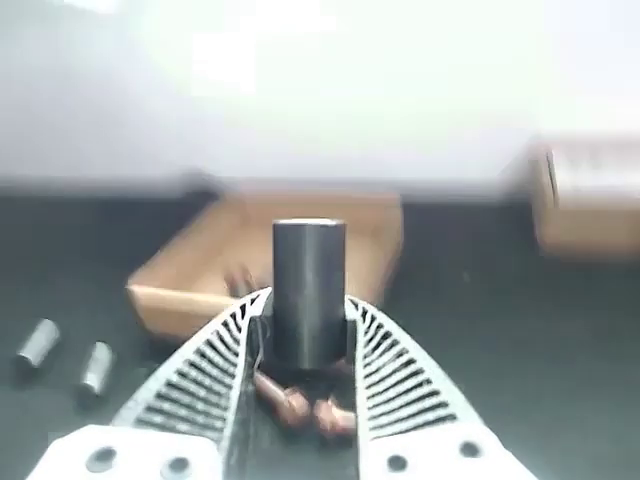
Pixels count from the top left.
The estimated width of the dark cylindrical metal sleeve near (308, 264) is 2 cm.
Taking its longest dimension, the dark cylindrical metal sleeve near (308, 264) measures about 4 cm.
